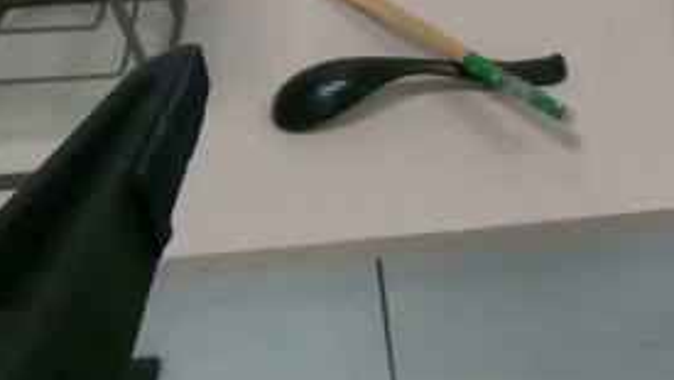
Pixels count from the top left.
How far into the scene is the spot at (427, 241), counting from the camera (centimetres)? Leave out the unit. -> 39
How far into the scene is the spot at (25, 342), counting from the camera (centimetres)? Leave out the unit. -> 8
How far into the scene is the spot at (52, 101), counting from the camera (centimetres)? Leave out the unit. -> 48
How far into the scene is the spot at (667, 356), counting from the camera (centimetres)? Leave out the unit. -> 53
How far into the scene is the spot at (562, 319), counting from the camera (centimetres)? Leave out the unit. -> 48
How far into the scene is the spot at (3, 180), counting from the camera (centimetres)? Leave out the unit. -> 43
